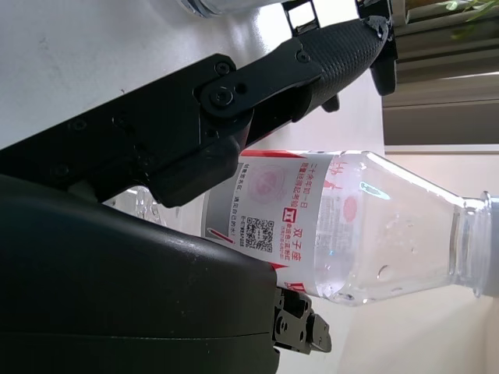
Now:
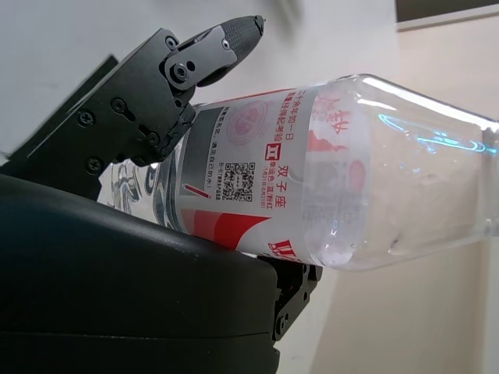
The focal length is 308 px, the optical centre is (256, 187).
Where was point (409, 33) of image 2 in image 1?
[399, 154]
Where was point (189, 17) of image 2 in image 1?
[79, 93]
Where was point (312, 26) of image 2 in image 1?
[297, 136]
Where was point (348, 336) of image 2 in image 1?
out of view
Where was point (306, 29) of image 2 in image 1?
[290, 138]
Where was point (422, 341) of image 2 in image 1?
out of view
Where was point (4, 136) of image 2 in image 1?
out of view
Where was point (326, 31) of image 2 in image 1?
[314, 143]
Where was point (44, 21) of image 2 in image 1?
out of view
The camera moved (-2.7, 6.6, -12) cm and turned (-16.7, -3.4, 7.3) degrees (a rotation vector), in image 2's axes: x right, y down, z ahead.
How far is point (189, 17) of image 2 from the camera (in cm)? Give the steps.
In image 1: (79, 93)
Lens distortion: small
Corrected for the turn = (79, 93) rotated by (16.7, 3.4, -7.3) degrees = (64, 14)
Disparity in x = 64 − 189 = -125 px
Pixels from centre = 64 − 256 = -192 px
Depth = (focal length × move right − pixels from centre × move ahead) / disparity = (308 × (-2.7) − (-192) × (-12)) / (-125) = (-831.6 − 2304) / (-125) = -3135.6 / (-125) = 25.1 cm
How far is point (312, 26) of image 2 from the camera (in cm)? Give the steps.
In image 1: (297, 136)
Lens distortion: small
Corrected for the turn = (297, 136) rotated by (16.7, 3.4, -7.3) degrees = (307, 28)
Disparity in x = 307 − 312 = -5 px, too small to triangulate
Depth ≈ 42.3 cm
